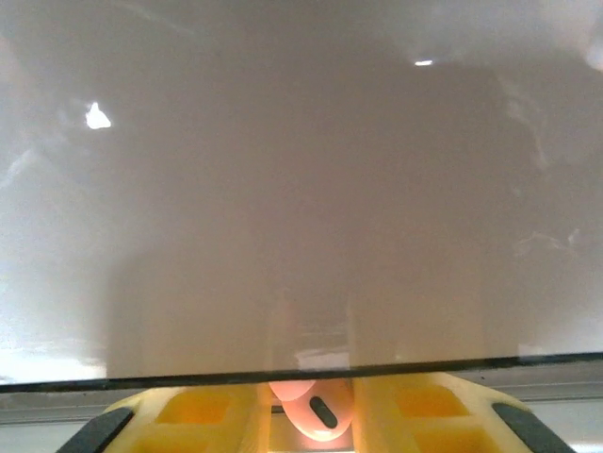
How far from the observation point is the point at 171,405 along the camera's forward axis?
0.067 metres

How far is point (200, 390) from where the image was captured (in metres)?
0.070

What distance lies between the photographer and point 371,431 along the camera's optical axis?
63 mm

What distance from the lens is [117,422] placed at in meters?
0.060

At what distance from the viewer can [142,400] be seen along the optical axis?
0.066 metres

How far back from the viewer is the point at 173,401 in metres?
0.068

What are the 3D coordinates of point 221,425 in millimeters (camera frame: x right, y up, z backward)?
(-13, -31, -59)

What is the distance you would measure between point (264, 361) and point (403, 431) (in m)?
0.024

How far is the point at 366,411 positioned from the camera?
0.222 ft

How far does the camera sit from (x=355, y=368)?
0.198 ft

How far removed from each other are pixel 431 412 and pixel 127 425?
0.176ft

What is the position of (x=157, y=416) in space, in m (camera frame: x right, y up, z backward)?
(-0.024, -0.031, -0.062)

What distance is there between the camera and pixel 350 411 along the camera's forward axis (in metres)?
0.084

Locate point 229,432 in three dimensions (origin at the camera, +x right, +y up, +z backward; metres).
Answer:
(-0.011, -0.031, -0.057)
